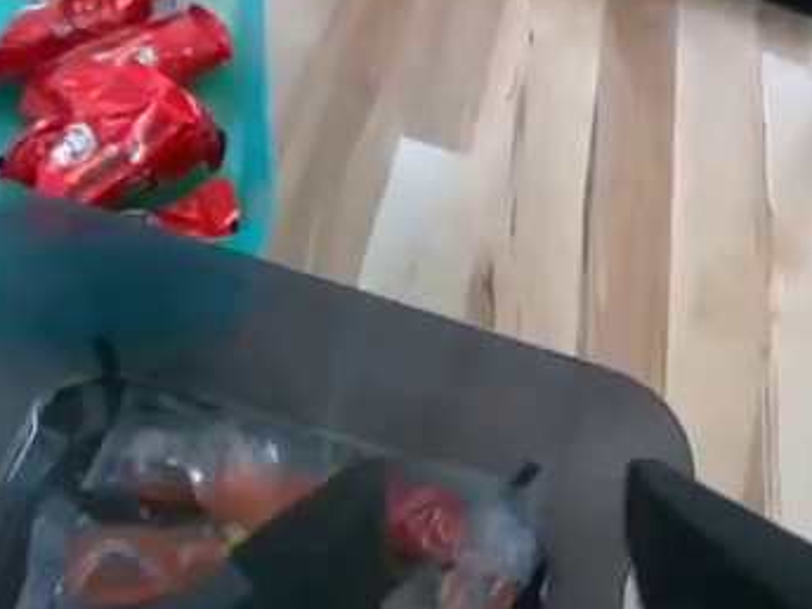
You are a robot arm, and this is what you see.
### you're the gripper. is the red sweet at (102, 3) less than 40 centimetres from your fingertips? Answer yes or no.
yes

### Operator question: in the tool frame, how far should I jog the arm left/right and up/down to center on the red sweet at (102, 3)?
left by 15.0 centimetres, then up by 8.8 centimetres

